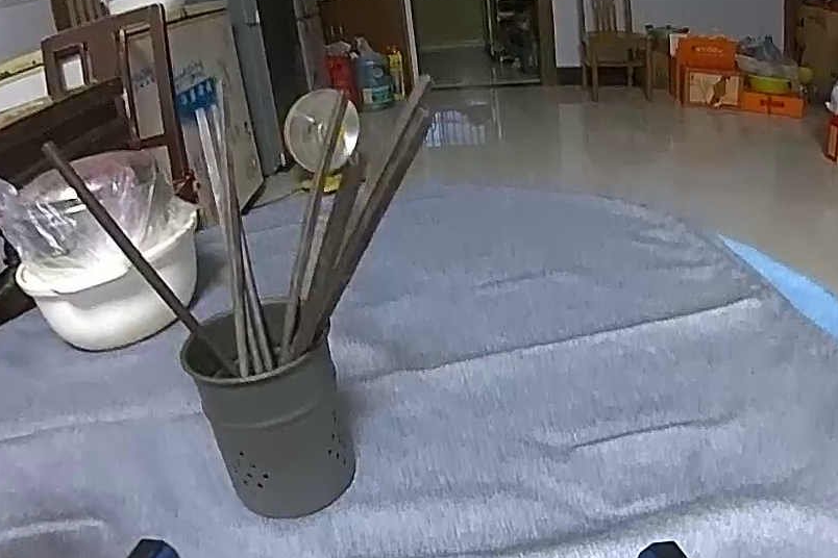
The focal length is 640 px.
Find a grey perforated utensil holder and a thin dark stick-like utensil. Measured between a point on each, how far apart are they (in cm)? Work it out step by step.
Grey perforated utensil holder: pixel (288, 454), depth: about 34.0 cm
Thin dark stick-like utensil: pixel (138, 261), depth: about 31.0 cm
Offset across the image: about 12.7 cm
Depth offset = 34.0 - 31.0 = 3.0 cm
Straight-line distance = sqrt(offset across the image^2 + depth offset^2) = sqrt(12.7^2 + 3.0^2) = 13.0 cm
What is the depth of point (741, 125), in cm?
321.3
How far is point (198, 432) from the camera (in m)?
0.437
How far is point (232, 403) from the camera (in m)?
0.317
